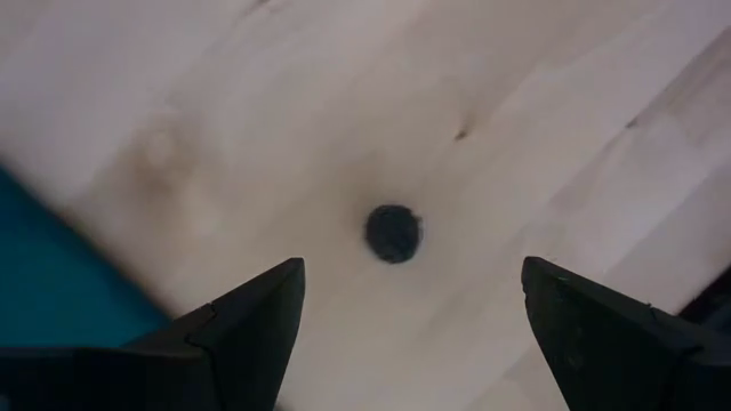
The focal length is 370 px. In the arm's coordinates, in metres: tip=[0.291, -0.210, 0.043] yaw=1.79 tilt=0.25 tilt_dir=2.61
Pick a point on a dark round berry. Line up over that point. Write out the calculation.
Dark round berry: pixel (393, 232)
Spot straight below the gripper: (380, 243)
Error right in the image ≈ 0.005 m
Error up in the image ≈ 0.004 m
Image right, in the arm's axes = (cos(yaw), sin(yaw)) = (cos(1.79), sin(1.79)) = (-0.217, 0.976)
Image up, in the arm's axes = (-sin(yaw), cos(yaw)) = (-0.976, -0.217)
Move = error right × image right + error up × image up = 0.005 × (-0.217, 0.976) + 0.004 × (-0.976, -0.217) = (-0.005, 0.004) m
Goal = tip + move = (0.291, -0.210) + (-0.005, 0.004) = (0.286, -0.206) m
Distance to move = √((-0.005)² + 0.004²) = 0.006 m
Lined up before moving (within 0.02 m)? 0.006 < 0.02, so yes
